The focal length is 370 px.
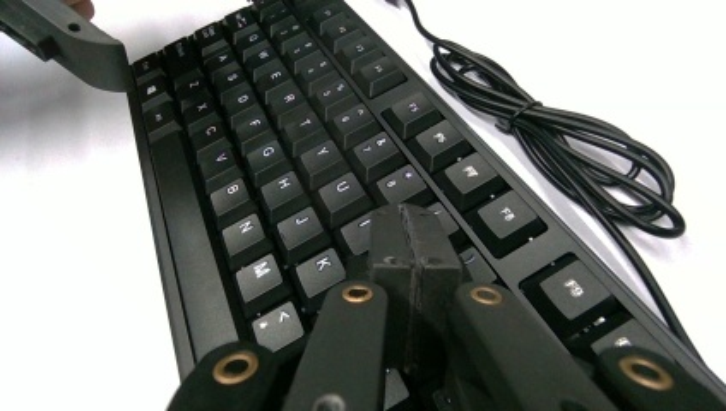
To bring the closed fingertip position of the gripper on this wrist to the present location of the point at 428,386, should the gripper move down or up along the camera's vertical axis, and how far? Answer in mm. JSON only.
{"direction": "down", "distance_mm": 35}

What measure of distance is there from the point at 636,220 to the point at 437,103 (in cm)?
8.1

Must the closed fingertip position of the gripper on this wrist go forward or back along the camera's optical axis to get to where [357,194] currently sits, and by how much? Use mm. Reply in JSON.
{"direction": "forward", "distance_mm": 20}

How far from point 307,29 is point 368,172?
0.10 meters

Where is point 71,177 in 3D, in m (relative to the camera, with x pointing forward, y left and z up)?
(0.192, 0.152, 0.015)

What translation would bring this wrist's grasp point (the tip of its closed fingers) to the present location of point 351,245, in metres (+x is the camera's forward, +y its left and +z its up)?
(0.010, 0.012, -0.007)

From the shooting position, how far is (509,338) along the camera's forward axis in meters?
0.06

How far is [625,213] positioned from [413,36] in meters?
0.14

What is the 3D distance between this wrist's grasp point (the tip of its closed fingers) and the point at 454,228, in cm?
2.1

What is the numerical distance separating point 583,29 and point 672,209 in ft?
0.37

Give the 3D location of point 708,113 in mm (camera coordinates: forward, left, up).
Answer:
(149, -139, 37)

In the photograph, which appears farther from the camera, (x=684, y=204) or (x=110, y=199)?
(x=110, y=199)

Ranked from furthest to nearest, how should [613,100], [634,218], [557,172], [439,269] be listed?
[613,100] > [557,172] > [634,218] > [439,269]

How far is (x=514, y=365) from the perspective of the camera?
50 mm

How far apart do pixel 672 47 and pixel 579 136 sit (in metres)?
0.08

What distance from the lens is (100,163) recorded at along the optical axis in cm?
19.4

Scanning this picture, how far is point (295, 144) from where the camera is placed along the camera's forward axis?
15.2 cm

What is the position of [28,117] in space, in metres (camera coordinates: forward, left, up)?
(0.227, 0.205, 0.054)

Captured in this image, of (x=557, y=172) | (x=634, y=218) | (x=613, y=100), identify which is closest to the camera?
(x=634, y=218)

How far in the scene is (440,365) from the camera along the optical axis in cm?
7.7

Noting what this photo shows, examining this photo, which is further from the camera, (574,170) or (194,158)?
(194,158)

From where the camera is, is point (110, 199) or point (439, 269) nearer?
point (439, 269)

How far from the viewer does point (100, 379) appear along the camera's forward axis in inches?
5.27

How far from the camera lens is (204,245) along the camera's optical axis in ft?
0.45

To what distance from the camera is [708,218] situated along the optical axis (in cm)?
12.7

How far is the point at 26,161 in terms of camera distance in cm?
20.5

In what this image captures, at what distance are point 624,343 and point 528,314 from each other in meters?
0.05
